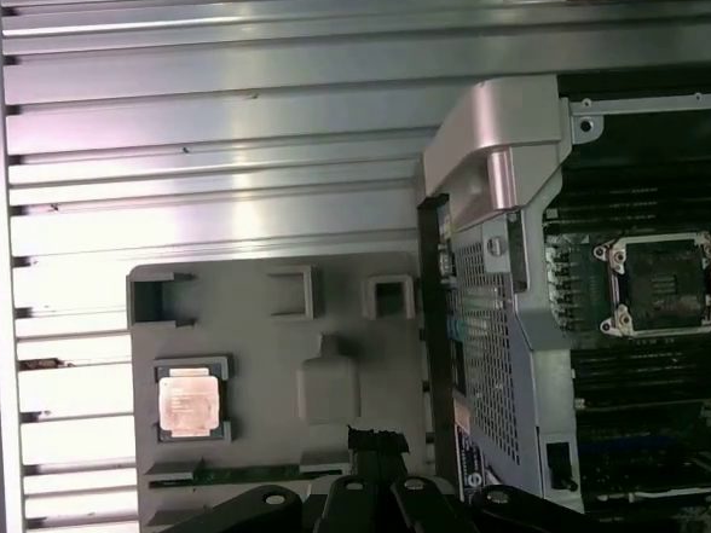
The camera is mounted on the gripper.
[request] Need depth of the spot at pixel column 560, row 195 from the camera. In millimetres, please. A rough figure will do.
[reply] about 359 millimetres
[request] ok so the spot at pixel column 68, row 290 and the spot at pixel column 392, row 484, which one is further away from the camera in this shot
[reply] the spot at pixel column 68, row 290
[request] What's the 3D distance the spot at pixel column 36, row 302 to the spot at pixel column 445, row 490? In millimetres, please. A rough figure will do.
[reply] about 366 millimetres
[request] Which is the more distant of the spot at pixel column 267, row 218 and the spot at pixel column 445, row 490?
[reply] the spot at pixel column 267, row 218
